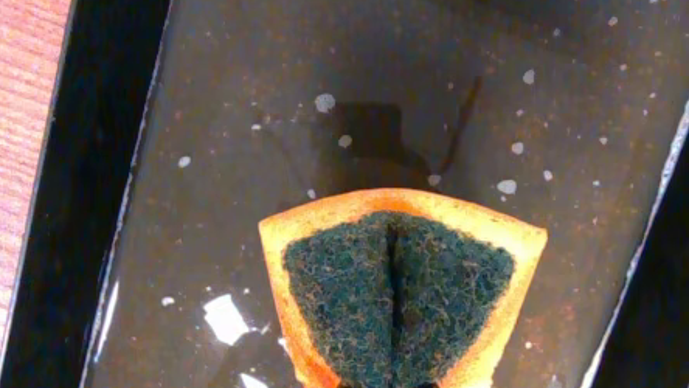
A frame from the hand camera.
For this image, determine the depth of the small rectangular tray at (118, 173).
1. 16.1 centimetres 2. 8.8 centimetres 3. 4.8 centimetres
1
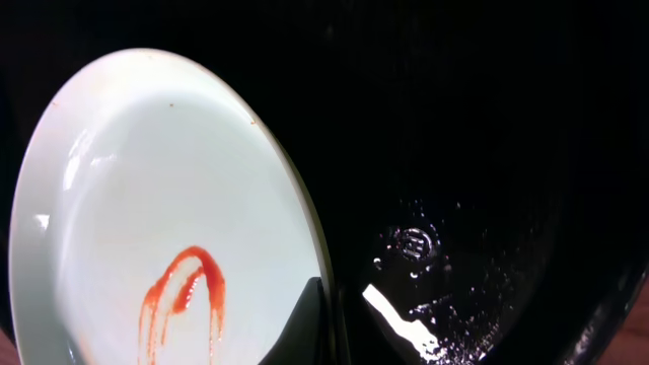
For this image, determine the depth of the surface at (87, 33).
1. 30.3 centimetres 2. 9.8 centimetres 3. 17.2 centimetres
3
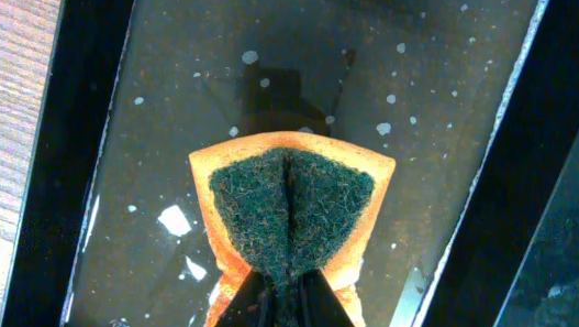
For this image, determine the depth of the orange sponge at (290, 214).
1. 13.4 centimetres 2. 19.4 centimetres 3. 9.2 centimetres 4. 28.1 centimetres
3
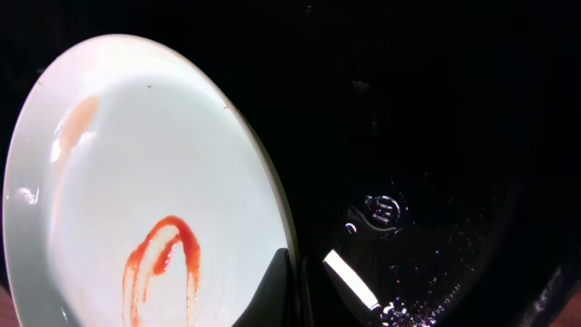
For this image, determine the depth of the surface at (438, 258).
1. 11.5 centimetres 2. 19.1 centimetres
1
